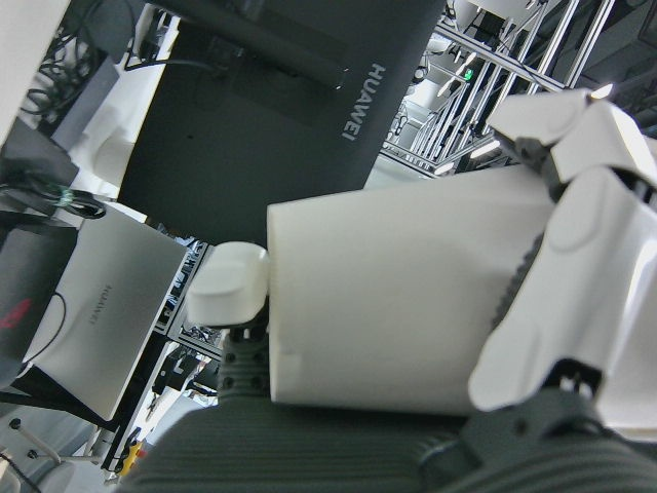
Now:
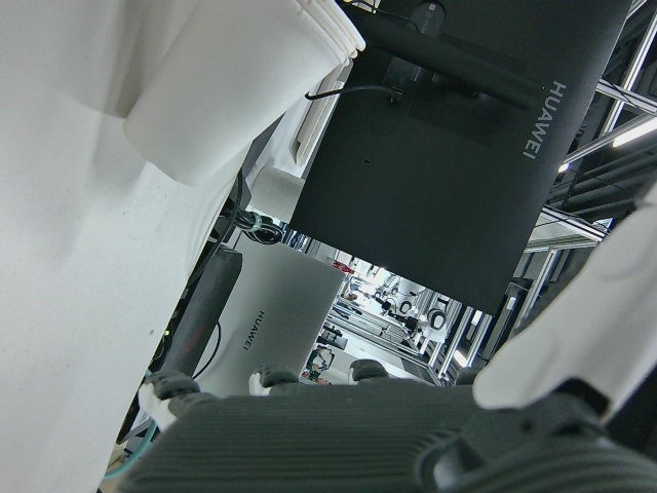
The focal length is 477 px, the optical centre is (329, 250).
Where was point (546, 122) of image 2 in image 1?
[366, 104]
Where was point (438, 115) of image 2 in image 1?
[261, 93]
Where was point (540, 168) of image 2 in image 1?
[358, 150]
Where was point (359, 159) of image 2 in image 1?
[184, 135]
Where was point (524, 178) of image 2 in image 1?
[343, 159]
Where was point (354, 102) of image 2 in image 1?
[178, 74]
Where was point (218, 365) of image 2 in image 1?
[65, 340]
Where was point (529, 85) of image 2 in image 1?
[332, 67]
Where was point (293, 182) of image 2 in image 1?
hidden
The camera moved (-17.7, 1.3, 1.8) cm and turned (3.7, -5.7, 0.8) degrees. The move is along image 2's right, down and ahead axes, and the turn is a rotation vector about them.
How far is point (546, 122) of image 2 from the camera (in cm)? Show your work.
In image 1: (366, 104)
Lens distortion: small
Without the rotation = (366, 104) rotated by (-3.7, 5.7, -0.8) degrees = (411, 135)
Shift in x = 411 - 546 = -135 px
Pixels from centre = 411 - 329 = 82 px
Depth = (focal length × move right - pixels from centre × move ahead) / shift = (477 × (-17.7) - 82 × 1.8) / (-135) = (-8442.9 - 147.6) / (-135) = -8590.5 / (-135) = 63.6 cm
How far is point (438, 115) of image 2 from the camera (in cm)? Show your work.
In image 1: (261, 93)
Lens distortion: small
Without the rotation = (261, 93) rotated by (-3.7, 5.7, -0.8) degrees = (308, 128)
Shift in x = 308 - 438 = -130 px
Pixels from centre = 308 - 329 = -21 px
Depth = (focal length × move right - pixels from centre × move ahead) / shift = (477 × (-17.7) - (-21) × 1.8) / (-130) = (-8442.9 - (-37.8)) / (-130) = -8405.1 / (-130) = 64.7 cm
